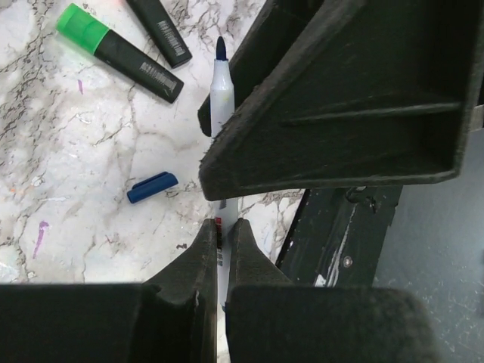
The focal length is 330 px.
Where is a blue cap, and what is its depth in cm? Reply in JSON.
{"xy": [153, 185], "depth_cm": 27.0}
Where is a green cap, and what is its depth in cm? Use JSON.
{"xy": [79, 26], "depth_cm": 25.5}
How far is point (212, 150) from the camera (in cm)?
10.8
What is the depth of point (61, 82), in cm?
25.7
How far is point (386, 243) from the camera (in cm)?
39.8
